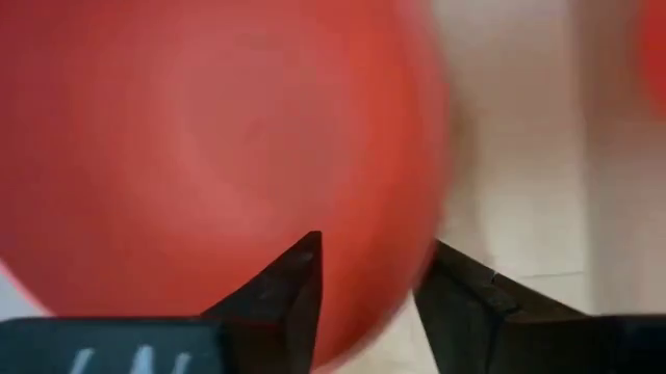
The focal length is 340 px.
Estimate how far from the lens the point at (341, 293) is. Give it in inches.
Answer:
Maybe 4.3 in.
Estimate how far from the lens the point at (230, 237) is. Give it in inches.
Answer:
Maybe 5.7 in.
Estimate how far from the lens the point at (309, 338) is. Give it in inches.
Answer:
Maybe 3.2 in.
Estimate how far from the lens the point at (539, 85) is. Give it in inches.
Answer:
Maybe 4.5 in.
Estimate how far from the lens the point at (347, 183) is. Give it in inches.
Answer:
Maybe 5.1 in.
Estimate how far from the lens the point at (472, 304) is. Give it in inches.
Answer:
Maybe 2.6 in.
